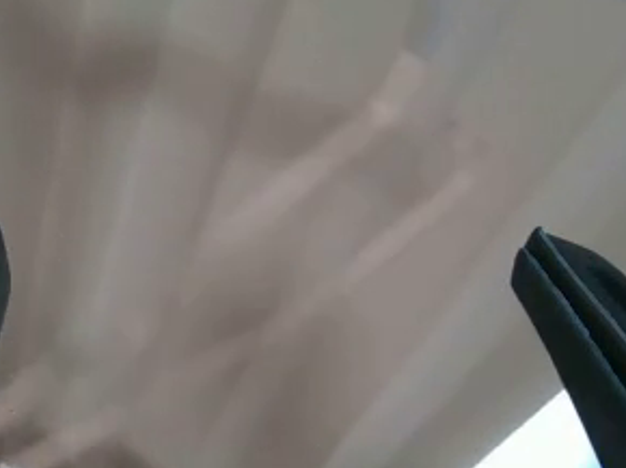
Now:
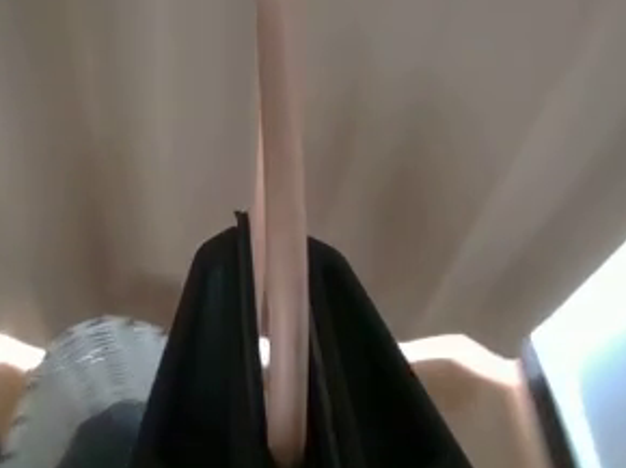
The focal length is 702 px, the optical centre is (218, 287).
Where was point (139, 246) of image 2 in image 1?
[43, 402]
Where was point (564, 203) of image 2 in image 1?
[421, 433]
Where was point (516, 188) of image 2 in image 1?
[384, 412]
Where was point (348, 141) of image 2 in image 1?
[252, 345]
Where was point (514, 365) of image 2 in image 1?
out of view
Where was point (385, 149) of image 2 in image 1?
[281, 358]
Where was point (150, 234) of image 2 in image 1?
[57, 392]
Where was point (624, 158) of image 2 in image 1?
[472, 403]
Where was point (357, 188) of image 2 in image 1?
[251, 387]
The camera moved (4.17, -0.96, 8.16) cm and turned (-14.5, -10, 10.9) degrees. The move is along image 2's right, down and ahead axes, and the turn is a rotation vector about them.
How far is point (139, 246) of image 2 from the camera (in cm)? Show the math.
Match in image 1: (43, 402)
Lens distortion: small
Without the rotation = (43, 402) rotated by (14.5, 10, -10.9) degrees = (177, 242)
Shift in x = 177 - 139 = 38 px
Pixels from centre = 177 - 218 = -41 px
Depth = (focal length * move right - pixels from centre * move ahead) / shift = (702 * 4.17 - (-41) * 8.16) / 38 = (2927.34 - (-334.56)) / 38 = 3261.9 / 38 = 85.8 cm
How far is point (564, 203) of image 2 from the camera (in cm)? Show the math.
Match in image 1: (421, 433)
Lens distortion: small
Without the rotation = (421, 433) rotated by (14.5, 10, -10.9) degrees = (567, 202)
Shift in x = 567 - 564 = 3 px, too small to triangulate
Estimated depth ≈ 86.7 cm
